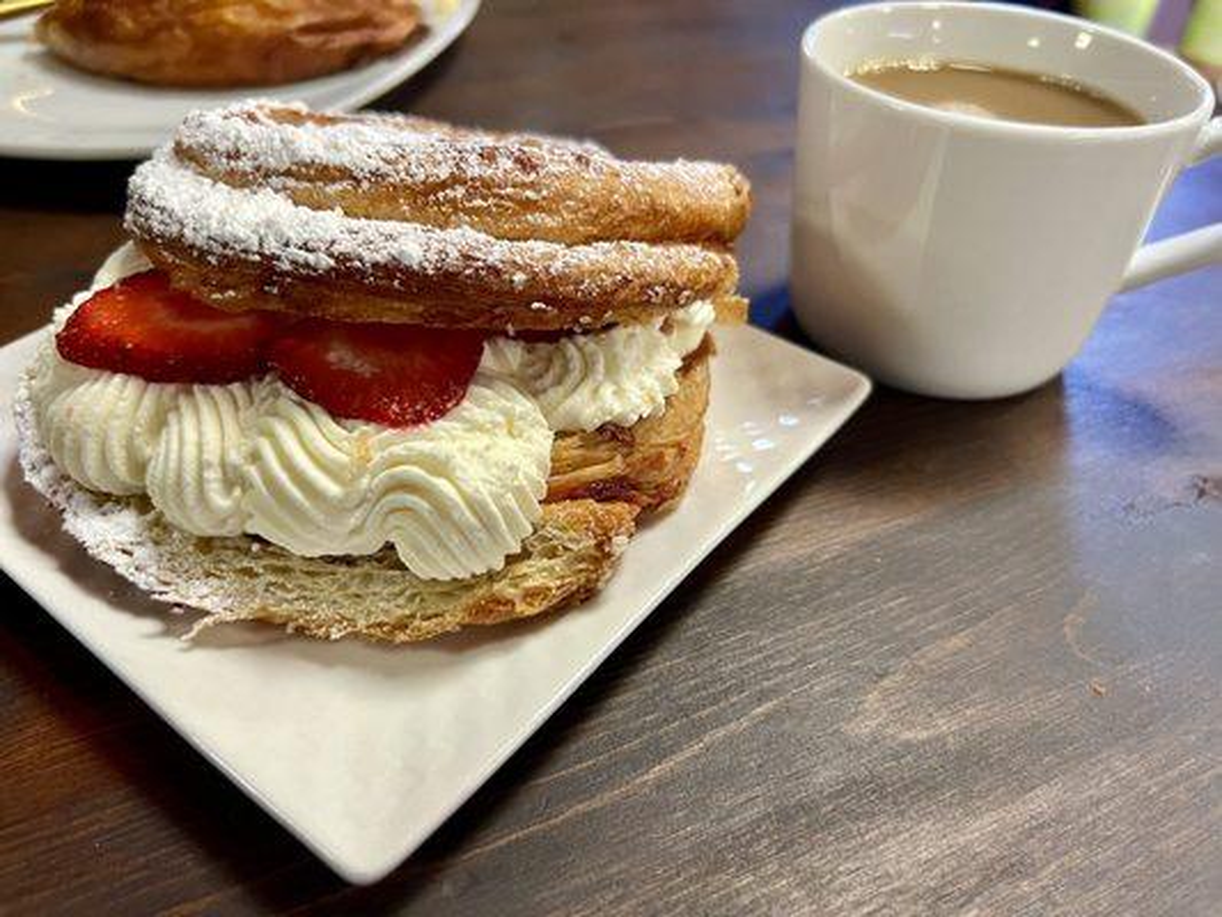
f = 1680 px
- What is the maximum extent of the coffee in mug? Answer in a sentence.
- That's around 6.0 cm.
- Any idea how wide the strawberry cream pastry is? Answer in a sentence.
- I'd say 11.8 cm.
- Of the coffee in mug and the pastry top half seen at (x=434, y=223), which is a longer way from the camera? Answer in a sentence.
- It's the coffee in mug.
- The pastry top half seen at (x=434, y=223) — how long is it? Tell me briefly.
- 9.7 cm end to end.
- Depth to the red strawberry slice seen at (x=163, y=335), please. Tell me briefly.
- Close to 27.5 cm.
